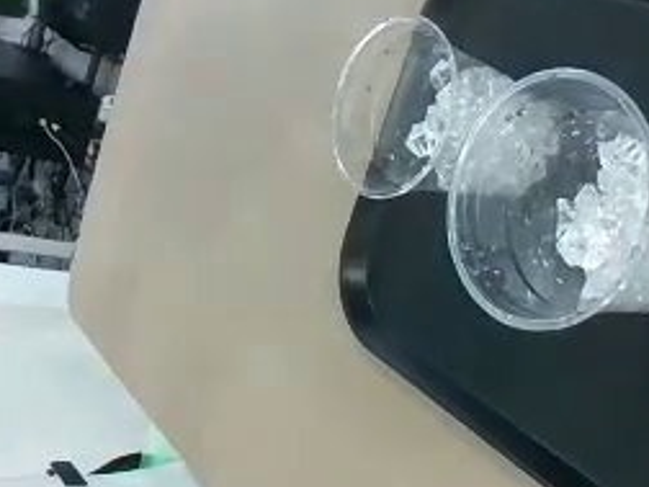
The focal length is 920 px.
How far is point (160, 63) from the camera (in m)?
0.86
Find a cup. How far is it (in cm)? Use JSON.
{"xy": [583, 212], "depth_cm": 36.3}
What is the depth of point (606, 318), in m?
0.46
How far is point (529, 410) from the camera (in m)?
0.49
